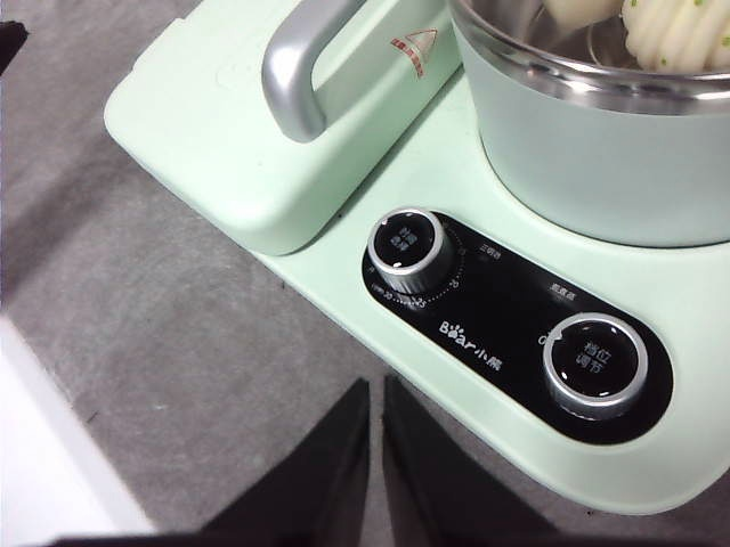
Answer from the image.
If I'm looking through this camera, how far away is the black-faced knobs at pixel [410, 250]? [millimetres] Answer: 212 millimetres.
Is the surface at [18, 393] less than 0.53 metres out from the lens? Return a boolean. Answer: True
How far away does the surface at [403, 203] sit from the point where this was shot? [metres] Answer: 0.247 metres.
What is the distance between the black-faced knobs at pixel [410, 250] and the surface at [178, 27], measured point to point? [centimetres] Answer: 21.8 centimetres.
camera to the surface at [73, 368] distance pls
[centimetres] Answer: 34.4 centimetres.
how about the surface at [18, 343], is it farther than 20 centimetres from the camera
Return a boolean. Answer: True
